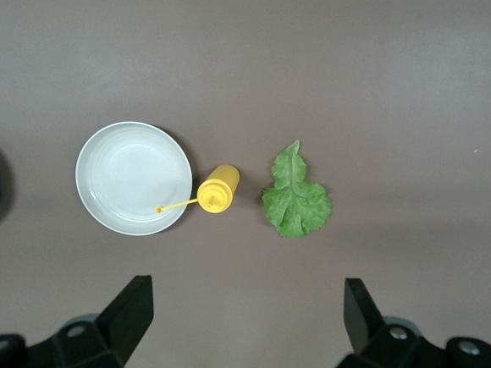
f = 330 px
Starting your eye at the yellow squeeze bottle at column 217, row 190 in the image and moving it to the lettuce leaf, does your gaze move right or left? Right.
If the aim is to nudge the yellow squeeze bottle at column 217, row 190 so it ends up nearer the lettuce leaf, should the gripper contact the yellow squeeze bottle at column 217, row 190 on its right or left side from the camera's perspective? Left.
